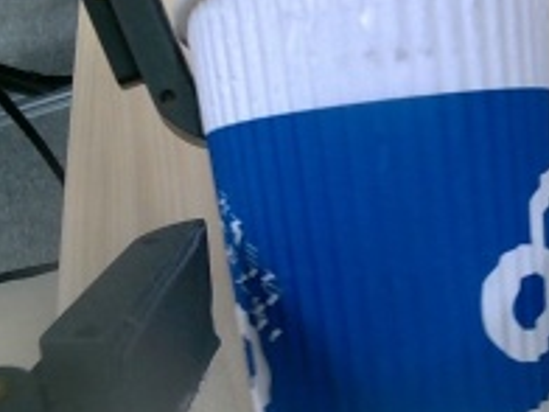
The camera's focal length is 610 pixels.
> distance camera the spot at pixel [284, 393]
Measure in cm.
The camera is 10.2 centimetres from the spot at pixel [284, 393].
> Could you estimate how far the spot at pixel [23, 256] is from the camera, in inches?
I'd estimate 46.8 inches.
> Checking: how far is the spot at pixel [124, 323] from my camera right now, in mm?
I'd say 74 millimetres.
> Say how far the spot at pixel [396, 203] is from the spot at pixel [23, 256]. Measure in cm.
That's roughly 120.3 centimetres.
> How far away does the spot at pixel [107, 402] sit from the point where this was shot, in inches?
Depth: 2.8 inches.
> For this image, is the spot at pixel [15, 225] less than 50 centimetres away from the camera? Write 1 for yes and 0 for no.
0
